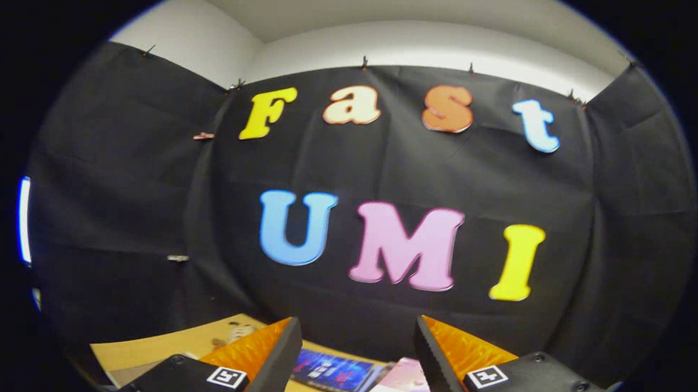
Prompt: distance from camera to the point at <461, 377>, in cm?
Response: 5.5 cm

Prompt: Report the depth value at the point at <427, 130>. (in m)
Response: 0.812 m

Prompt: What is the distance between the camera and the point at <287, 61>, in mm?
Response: 1258 mm

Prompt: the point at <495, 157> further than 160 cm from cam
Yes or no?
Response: no

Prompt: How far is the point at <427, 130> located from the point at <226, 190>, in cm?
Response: 95.8 cm

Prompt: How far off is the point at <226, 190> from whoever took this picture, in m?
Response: 1.060 m

